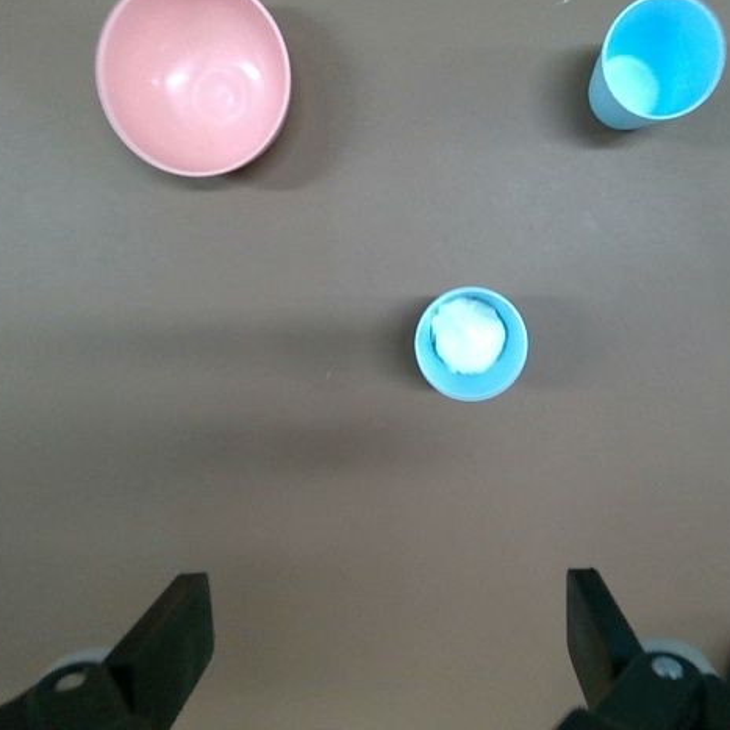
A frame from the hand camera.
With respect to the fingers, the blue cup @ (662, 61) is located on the right.
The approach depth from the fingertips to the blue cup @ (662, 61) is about 12 in.
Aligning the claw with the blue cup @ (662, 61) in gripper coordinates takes 7 in to the right and 9 in up.
